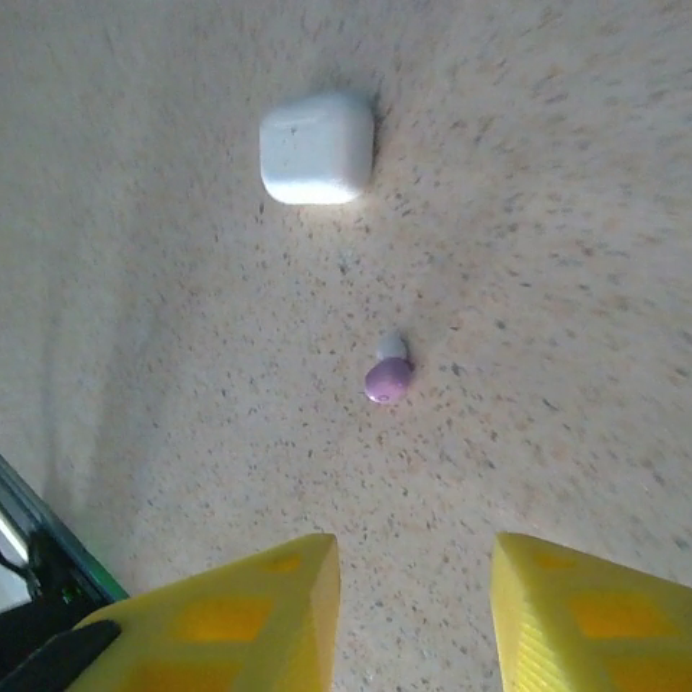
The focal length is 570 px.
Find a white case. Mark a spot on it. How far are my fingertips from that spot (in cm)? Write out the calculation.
Where the fingertips would meet: at (414, 561), depth ≈ 9.3 cm
White case: at (317, 149), depth ≈ 22.8 cm
Ahead = object depth - fingertip depth = 22.8 - 9.3 = 13.5 cm
Right of the fingertips ≈ -3.7 cm
Down from the fingertips ≈ -11.7 cm
Distance = √(ahead² + right² + down²) = √(13.5² + (-3.7)² + (-11.7)²) = 18.2 cm
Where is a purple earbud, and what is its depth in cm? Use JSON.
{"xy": [388, 379], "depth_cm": 22.8}
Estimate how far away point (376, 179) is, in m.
0.24
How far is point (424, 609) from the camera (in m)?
0.24
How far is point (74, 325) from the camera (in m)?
0.43
